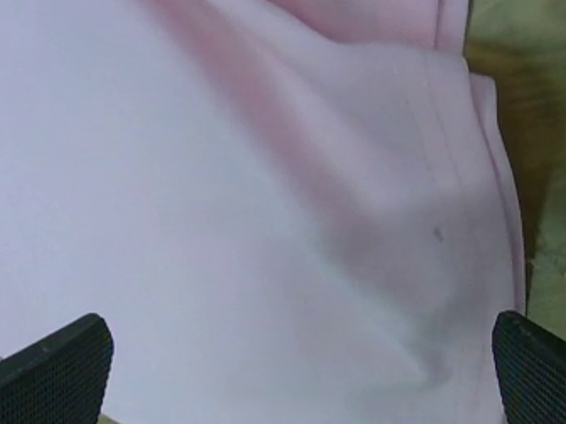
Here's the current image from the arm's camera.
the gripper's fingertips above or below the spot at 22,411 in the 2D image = Above
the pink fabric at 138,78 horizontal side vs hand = Left
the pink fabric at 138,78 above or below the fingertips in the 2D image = Above
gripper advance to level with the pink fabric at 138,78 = 11.4 centimetres
